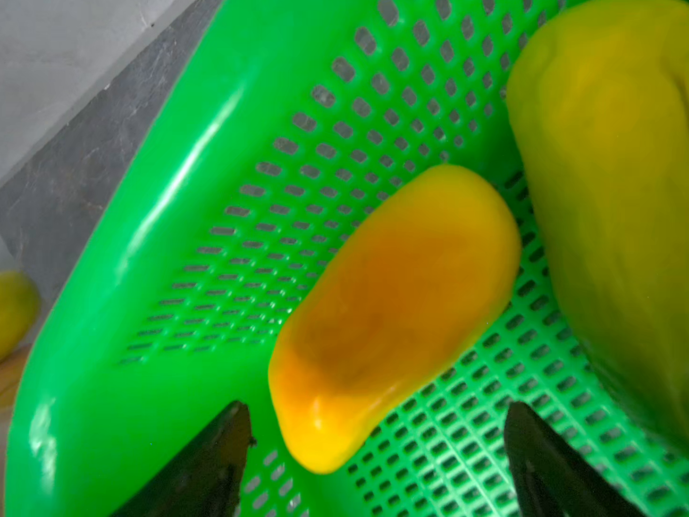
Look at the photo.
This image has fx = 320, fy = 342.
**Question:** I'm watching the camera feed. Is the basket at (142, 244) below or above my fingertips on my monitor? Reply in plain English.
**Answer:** The basket at (142, 244) appears above the fingertips in the image.

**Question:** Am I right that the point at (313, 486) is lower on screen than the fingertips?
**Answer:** Yes.

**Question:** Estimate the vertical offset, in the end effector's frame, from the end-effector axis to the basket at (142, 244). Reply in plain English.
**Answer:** The TCP, moving up or down in gripper coordinates to center on the basket at (142, 244), needs to go 5.0 cm up.

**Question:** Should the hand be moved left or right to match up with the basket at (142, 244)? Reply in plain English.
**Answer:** To bring the tool in line with the basket at (142, 244), nudge it left.

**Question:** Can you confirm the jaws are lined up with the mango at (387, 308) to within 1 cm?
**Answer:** No.

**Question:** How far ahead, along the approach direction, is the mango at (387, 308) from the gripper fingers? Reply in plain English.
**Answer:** The mango at (387, 308) lies ahead of the gripper tips, along the gripper axis, by 1.1 cm.

